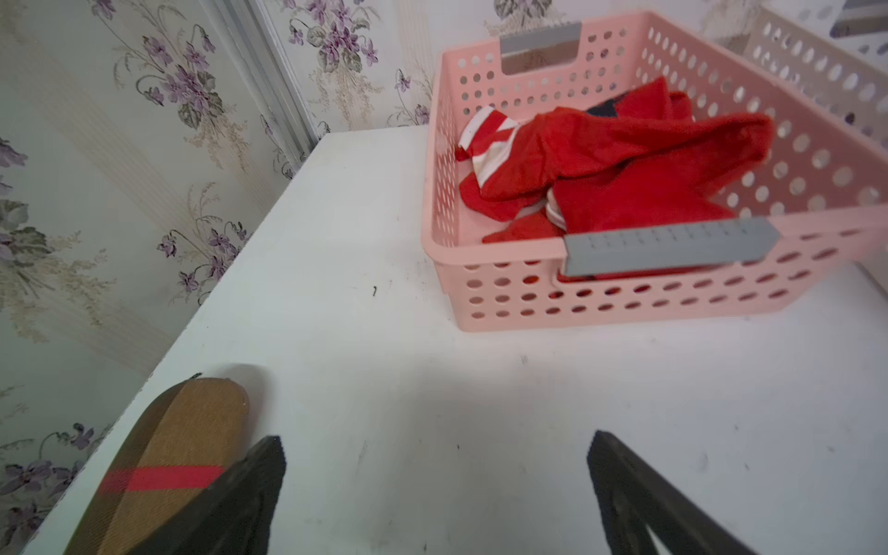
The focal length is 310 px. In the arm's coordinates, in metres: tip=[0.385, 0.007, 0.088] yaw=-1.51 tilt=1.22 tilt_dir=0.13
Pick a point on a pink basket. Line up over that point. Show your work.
Pink basket: at (513, 282)
Where the gripper would land: (470, 498)
Error right in the picture ≈ 0.035 m
Error up in the picture ≈ 0.078 m
Picture right, in the arm's axes = (cos(yaw), sin(yaw)) = (cos(-1.51), sin(-1.51)) = (0.061, -0.998)
Picture up, in the arm's axes = (-sin(yaw), cos(yaw)) = (0.998, 0.061)
Move = error right × picture right + error up × picture up = 0.035 × (0.061, -0.998) + 0.078 × (0.998, 0.061) = (0.080, -0.030) m
Target = tip + move = (0.385, 0.007) + (0.080, -0.030) = (0.465, -0.023) m
Length of the move = √(0.080² + (-0.030)²) = 0.085 m
Lined up before the move (within 0.02 m)? 0.085 ≥ 0.02, so no
